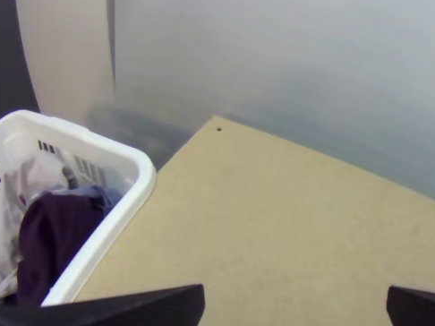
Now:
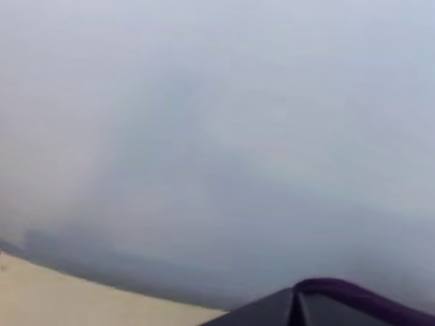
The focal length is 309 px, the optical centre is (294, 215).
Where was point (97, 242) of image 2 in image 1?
[319, 138]
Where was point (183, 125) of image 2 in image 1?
out of view
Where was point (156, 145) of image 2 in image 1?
[431, 44]
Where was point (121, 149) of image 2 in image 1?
[392, 40]
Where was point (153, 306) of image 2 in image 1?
[407, 195]
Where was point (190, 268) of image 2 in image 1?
[412, 184]
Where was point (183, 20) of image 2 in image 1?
out of view
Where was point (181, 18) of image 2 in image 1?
out of view
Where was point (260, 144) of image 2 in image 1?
out of view
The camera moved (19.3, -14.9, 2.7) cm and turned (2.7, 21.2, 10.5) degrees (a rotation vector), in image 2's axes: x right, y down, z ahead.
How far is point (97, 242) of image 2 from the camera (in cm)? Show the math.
Same point in image 1: (319, 138)
Lens distortion: too large to triangulate
Depth by eye ~ 49.2 cm
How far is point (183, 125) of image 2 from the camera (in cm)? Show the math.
Same point in image 1: out of view, so can't triangulate
Depth by eye ~ 36.8 cm
